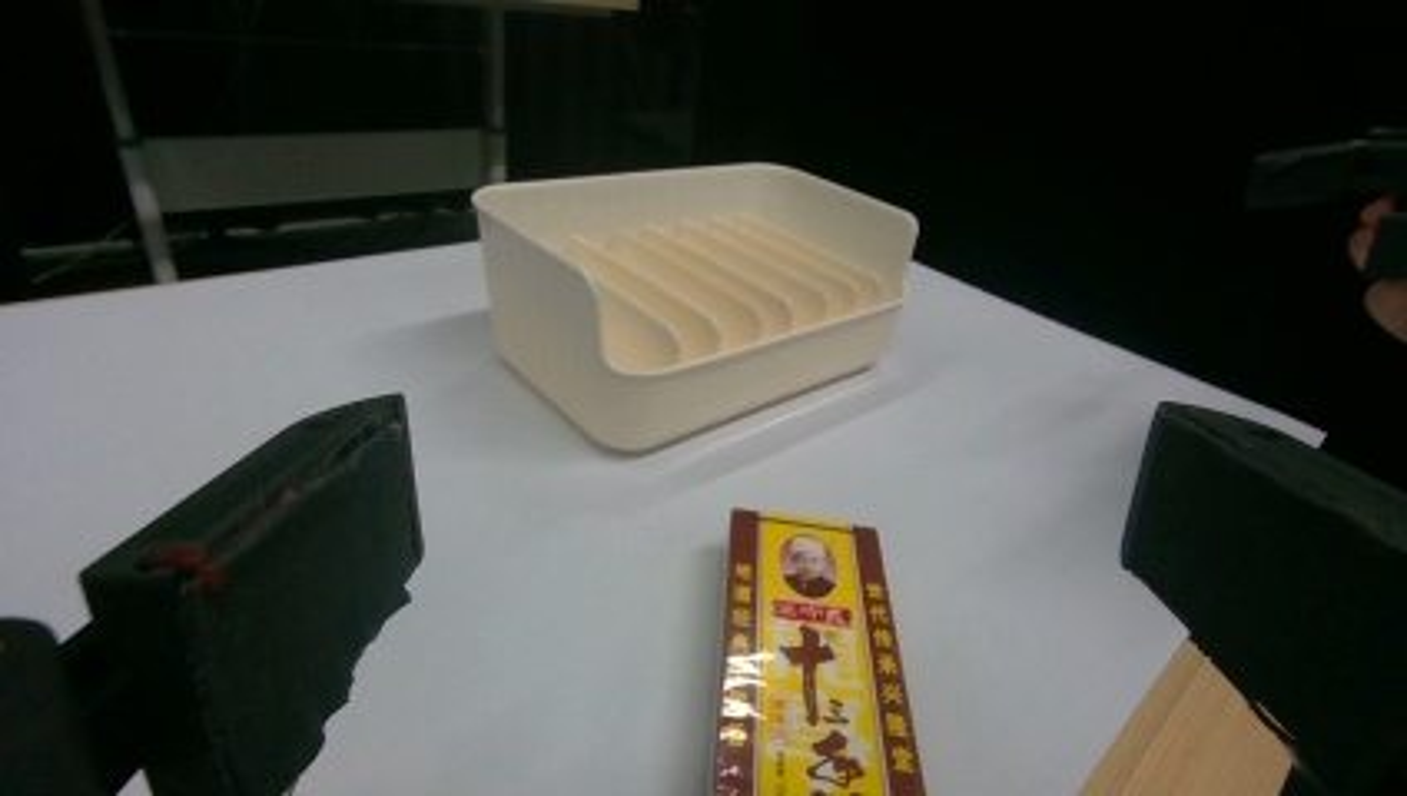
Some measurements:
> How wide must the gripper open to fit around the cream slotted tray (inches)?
9.7
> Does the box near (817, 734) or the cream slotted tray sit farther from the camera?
cream slotted tray
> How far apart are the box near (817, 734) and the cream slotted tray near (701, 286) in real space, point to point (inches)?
9.4
